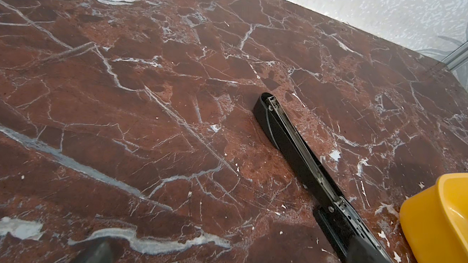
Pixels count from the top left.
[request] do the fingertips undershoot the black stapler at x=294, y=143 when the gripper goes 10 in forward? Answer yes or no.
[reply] no
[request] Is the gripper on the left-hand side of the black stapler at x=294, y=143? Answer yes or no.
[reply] yes
